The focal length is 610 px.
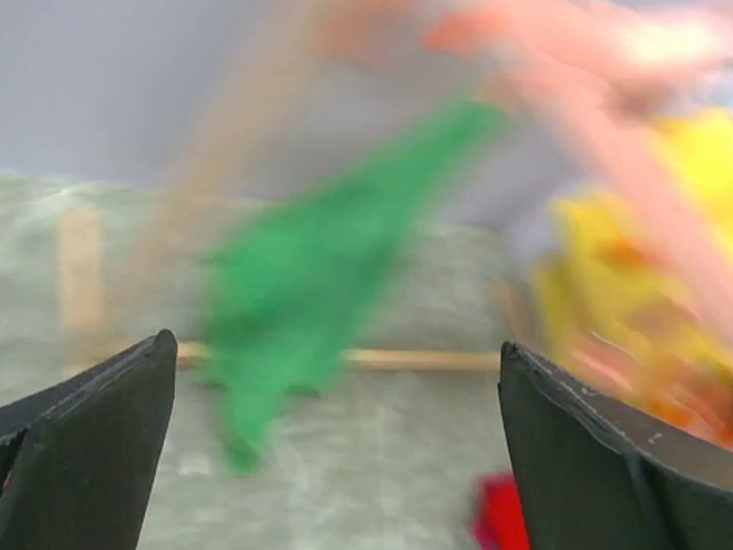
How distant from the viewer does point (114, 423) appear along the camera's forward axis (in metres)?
0.11

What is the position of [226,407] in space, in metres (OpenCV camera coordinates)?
(-0.123, 0.117, 0.537)

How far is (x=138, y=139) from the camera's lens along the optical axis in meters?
0.57

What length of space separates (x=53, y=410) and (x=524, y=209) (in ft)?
3.08

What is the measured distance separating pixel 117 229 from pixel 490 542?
1.645ft

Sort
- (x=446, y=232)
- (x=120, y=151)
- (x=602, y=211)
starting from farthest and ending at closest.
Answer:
1. (x=446, y=232)
2. (x=602, y=211)
3. (x=120, y=151)

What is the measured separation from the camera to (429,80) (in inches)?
25.04

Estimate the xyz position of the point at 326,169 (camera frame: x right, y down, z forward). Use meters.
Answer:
(-0.047, -0.124, 0.715)

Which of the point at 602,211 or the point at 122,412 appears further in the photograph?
the point at 602,211

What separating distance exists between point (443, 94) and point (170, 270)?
0.34 meters

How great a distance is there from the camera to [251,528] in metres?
0.52

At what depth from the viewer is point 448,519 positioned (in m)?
0.65

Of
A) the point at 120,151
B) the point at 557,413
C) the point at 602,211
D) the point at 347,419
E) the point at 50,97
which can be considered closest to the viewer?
the point at 557,413

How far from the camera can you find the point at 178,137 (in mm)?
590

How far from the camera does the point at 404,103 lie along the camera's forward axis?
65.8 centimetres

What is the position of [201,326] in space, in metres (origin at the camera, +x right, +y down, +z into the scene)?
(-0.159, 0.050, 0.588)

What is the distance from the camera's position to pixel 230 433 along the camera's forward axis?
0.54 m

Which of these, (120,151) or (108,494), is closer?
(108,494)

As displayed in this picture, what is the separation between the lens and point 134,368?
123 millimetres

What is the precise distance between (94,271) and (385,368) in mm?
324

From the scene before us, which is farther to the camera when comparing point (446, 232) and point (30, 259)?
point (446, 232)

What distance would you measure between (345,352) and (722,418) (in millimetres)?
331

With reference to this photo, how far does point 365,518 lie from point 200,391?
0.20m
